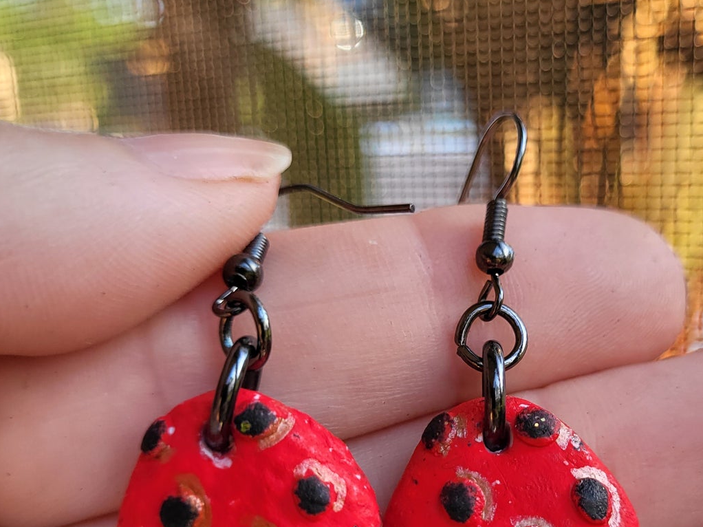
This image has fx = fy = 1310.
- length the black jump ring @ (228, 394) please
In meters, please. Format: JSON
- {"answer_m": 0.011}
